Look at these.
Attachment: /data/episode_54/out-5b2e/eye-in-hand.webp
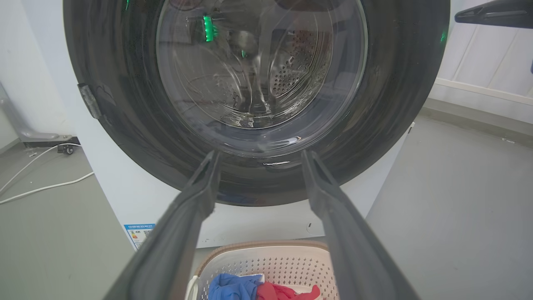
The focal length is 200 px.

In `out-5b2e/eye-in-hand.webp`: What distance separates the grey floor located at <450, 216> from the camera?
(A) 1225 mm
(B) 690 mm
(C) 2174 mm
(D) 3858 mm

B

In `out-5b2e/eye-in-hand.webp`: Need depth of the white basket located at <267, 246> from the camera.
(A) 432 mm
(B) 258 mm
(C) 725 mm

A

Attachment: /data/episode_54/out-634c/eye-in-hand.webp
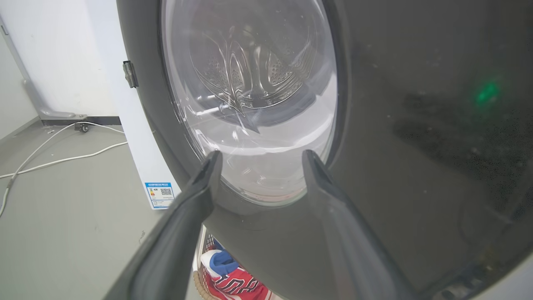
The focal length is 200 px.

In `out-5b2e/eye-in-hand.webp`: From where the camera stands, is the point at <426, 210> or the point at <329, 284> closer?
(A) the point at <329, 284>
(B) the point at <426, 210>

A

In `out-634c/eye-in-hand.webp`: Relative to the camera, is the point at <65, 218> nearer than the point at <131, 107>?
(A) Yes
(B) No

B

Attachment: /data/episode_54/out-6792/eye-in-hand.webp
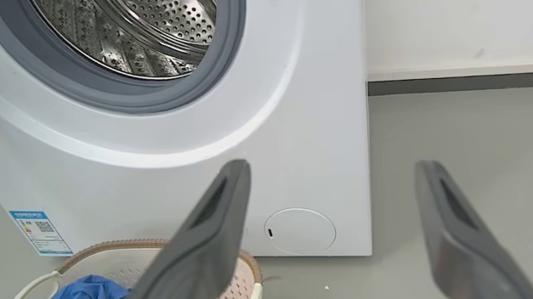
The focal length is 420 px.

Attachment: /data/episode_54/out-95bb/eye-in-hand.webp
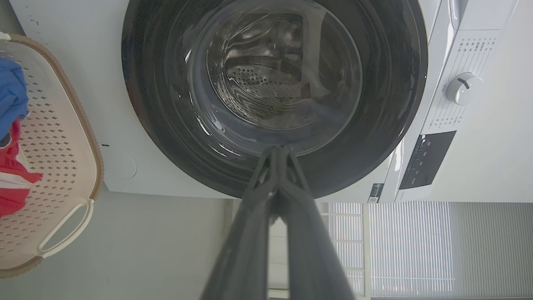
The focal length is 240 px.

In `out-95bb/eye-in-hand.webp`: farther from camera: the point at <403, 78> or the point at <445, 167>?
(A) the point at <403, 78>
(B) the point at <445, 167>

B

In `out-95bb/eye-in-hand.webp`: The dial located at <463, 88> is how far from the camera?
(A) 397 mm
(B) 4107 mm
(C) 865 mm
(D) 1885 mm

A

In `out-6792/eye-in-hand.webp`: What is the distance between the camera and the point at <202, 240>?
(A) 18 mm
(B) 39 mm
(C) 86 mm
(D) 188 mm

C

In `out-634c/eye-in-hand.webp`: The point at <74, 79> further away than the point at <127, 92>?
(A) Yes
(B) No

A

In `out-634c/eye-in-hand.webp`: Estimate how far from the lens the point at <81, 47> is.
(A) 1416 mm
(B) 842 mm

B

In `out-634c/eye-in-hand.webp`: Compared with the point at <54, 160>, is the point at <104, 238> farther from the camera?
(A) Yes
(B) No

B

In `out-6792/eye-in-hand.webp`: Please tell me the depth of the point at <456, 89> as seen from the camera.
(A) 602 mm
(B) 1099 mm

B

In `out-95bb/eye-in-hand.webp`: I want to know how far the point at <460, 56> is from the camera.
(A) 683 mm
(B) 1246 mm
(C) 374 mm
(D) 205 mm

C

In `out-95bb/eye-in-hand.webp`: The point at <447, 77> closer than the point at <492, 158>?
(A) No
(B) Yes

B

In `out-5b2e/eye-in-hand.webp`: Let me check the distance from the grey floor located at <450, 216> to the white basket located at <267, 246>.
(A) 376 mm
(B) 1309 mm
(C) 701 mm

C

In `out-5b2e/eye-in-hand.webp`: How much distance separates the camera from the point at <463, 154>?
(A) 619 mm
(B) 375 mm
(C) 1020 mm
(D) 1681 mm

C

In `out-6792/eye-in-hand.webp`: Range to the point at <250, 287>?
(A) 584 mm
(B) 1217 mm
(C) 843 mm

A

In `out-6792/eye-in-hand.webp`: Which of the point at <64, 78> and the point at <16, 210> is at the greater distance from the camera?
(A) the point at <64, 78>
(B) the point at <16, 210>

B

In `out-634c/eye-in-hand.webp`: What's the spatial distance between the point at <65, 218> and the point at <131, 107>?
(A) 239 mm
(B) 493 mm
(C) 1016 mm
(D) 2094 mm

B

